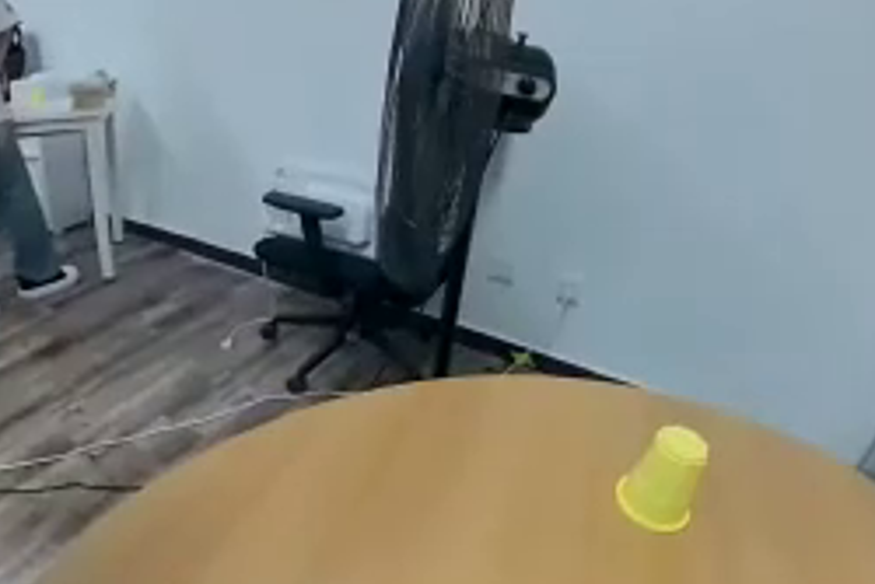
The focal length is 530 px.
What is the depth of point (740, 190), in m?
1.494
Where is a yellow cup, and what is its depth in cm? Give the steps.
Position in the image: (663, 480)
Edge pixels: (645, 530), (677, 426)
Apparent span = sqrt((677 - 645)^2 + (530 - 426)^2) = 109 px
Physical span ≈ 9.8 cm
Distance from the camera = focal length * physical span / apparent span = 530 * 9.8 / 109 = 47.7 cm
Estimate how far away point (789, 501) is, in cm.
51.5
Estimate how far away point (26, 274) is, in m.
1.855
